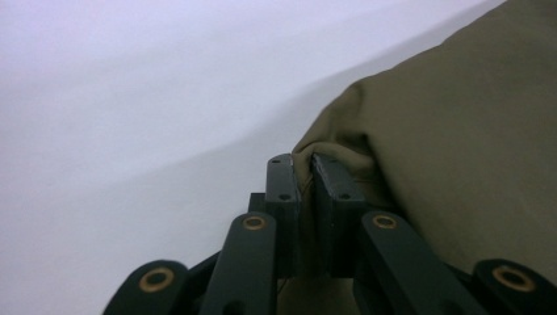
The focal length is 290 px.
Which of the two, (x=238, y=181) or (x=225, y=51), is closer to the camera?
(x=238, y=181)

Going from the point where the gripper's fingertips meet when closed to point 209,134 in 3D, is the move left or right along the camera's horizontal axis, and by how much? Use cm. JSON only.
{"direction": "left", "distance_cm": 4.3}

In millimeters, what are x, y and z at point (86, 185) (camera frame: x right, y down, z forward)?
(-83, 12, 122)

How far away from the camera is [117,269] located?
0.375ft

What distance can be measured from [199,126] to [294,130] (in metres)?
0.05

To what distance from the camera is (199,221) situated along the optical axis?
125 millimetres

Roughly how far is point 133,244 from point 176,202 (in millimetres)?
24

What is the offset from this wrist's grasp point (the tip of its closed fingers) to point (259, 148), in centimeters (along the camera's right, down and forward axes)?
(-1.9, -1.2, 2.6)

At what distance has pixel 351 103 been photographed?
0.436ft

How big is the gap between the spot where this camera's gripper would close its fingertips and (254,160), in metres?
0.03

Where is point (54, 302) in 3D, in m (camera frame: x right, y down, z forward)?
(-0.085, 0.055, 0.108)

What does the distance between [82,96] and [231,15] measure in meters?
0.09

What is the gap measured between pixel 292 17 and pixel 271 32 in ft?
0.06

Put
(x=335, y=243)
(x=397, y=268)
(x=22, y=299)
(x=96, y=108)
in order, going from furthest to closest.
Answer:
(x=96, y=108) → (x=22, y=299) → (x=335, y=243) → (x=397, y=268)

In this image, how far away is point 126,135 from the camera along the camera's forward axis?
0.432 feet

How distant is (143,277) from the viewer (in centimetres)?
5.6

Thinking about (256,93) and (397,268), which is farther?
(256,93)

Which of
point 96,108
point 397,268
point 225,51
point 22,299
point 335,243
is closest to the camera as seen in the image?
point 397,268

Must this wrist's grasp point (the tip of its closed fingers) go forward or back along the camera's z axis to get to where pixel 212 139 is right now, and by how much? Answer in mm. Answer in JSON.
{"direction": "forward", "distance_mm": 24}

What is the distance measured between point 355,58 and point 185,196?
0.398ft

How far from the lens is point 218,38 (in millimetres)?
156

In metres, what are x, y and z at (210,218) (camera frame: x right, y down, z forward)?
(-0.030, 0.027, 0.126)

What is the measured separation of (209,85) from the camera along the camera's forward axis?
14.6 cm

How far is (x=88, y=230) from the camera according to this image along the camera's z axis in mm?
117

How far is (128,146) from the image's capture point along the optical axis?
0.427ft

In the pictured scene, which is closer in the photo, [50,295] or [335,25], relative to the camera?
[50,295]

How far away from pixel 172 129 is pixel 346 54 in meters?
0.11
